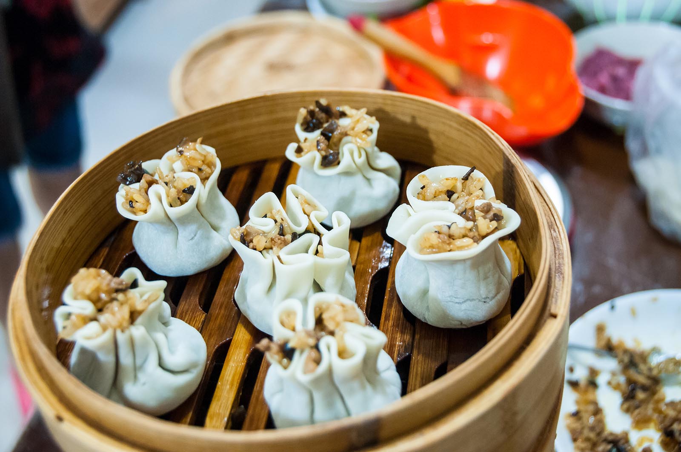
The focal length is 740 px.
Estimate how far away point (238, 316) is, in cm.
39.1
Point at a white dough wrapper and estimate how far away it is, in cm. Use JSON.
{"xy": [137, 352], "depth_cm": 35.1}
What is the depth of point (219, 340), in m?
0.381
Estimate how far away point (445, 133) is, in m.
0.423
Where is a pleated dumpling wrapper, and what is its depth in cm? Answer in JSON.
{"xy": [453, 249], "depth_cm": 35.5}
